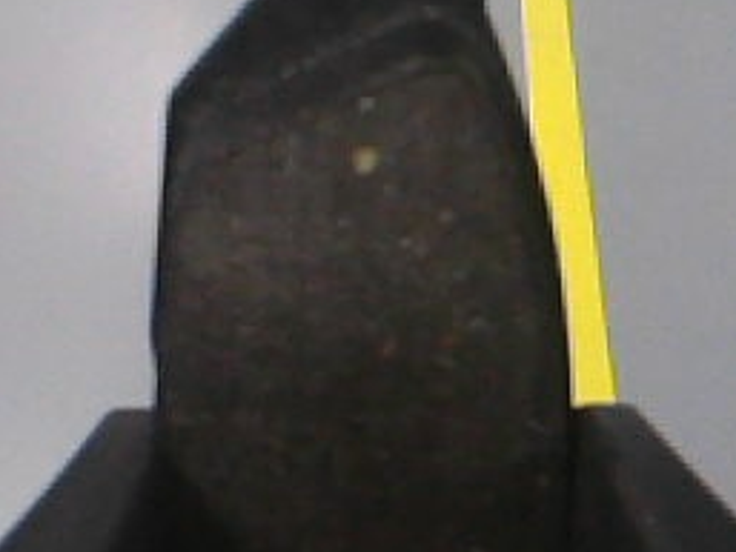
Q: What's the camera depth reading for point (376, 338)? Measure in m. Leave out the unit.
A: 0.115
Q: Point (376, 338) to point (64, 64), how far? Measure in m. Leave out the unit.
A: 1.454
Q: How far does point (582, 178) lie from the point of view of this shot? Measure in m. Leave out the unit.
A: 1.475
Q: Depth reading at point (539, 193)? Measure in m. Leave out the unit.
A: 0.118
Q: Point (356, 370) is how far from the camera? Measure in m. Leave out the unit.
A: 0.115
